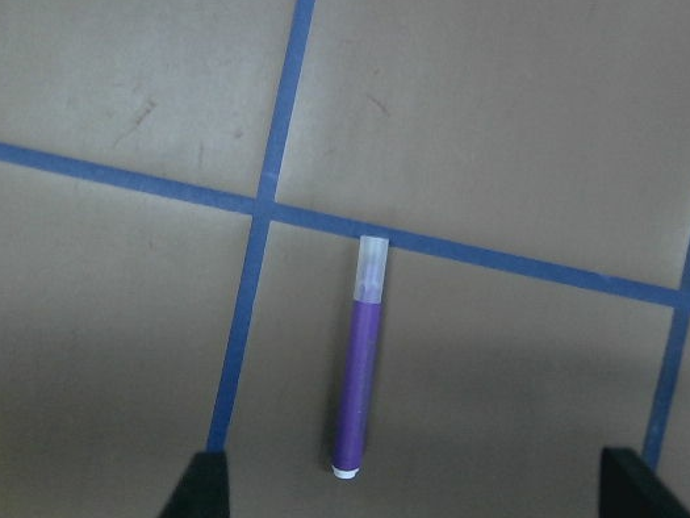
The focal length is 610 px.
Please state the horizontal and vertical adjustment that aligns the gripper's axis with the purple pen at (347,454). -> 0.02 m to the left; 0.08 m down
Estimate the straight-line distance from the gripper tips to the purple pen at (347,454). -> 0.18 m
